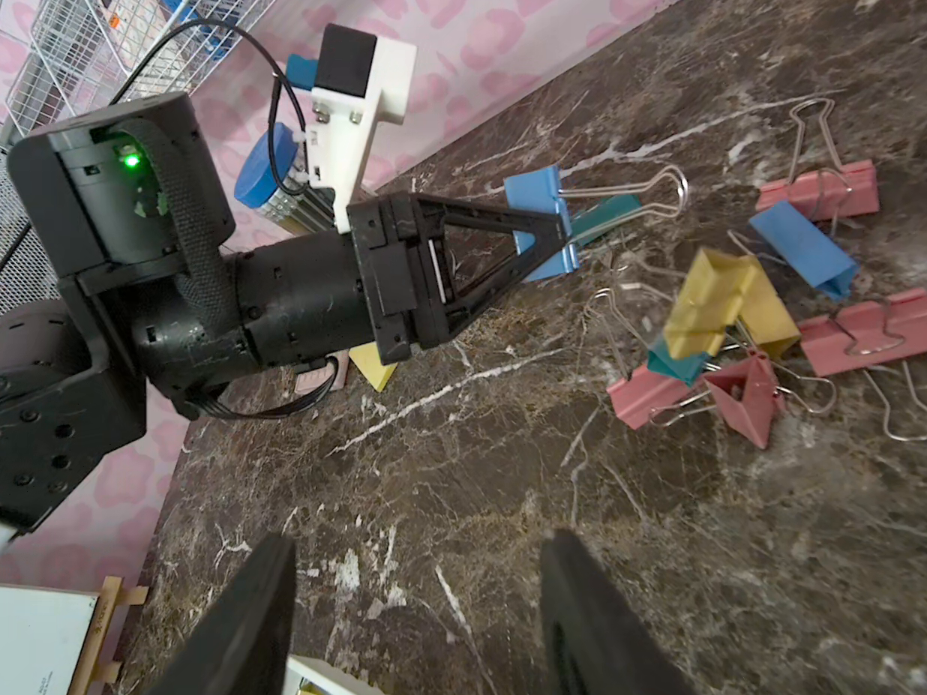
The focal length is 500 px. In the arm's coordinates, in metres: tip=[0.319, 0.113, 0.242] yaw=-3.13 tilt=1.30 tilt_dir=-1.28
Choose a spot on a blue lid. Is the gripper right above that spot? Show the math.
Blue lid: pixel (256, 187)
Going straight down, the gripper lands at: (784, 670)
Error right in the picture ≈ -0.181 m
Error up in the picture ≈ 0.268 m
Picture right, in the arm's axes = (cos(yaw), sin(yaw)) = (cos(-3.13), sin(-3.13)) = (-1.000, -0.012)
Picture up, in the arm's axes = (-sin(yaw), cos(yaw)) = (0.012, -1.000)
Move = error right × picture right + error up × picture up = -0.181 × (-1.000, -0.012) + 0.268 × (0.012, -1.000) = (0.184, -0.266) m
Target = tip + move = (0.319, 0.113) + (0.184, -0.266) = (0.503, -0.153) m
Distance to move = √(0.184² + (-0.266)²) = 0.323 m
Lined up (within 0.02 m)? 0.323 ≥ 0.02, so no
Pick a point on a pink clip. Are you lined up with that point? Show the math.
Pink clip: pixel (896, 327)
Going straight down, the gripper lands at: (784, 670)
Error right in the picture ≈ 0.099 m
Error up in the picture ≈ 0.110 m
Picture right, in the arm's axes = (cos(yaw), sin(yaw)) = (cos(-3.13), sin(-3.13)) = (-1.000, -0.012)
Picture up, in the arm's axes = (-sin(yaw), cos(yaw)) = (0.012, -1.000)
Move = error right × picture right + error up × picture up = 0.099 × (-1.000, -0.012) + 0.110 × (0.012, -1.000) = (-0.098, -0.111) m
Target = tip + move = (0.319, 0.113) + (-0.098, -0.111) = (0.221, 0.002) m
Distance to move = √((-0.098)² + (-0.111)²) = 0.148 m
Lined up (within 0.02 m)? 0.148 ≥ 0.02, so no
